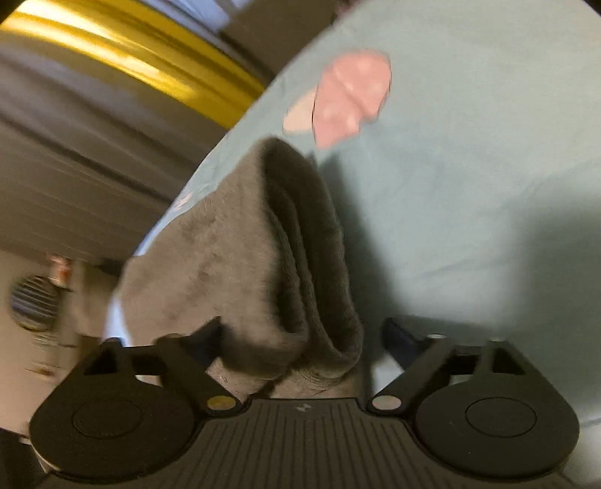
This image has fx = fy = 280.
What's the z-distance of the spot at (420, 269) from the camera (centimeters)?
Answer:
About 16.0 cm
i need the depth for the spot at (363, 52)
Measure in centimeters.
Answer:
About 26.5 cm
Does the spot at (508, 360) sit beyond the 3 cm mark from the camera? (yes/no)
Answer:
Yes
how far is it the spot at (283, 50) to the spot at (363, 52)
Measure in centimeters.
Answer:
About 86.6 cm
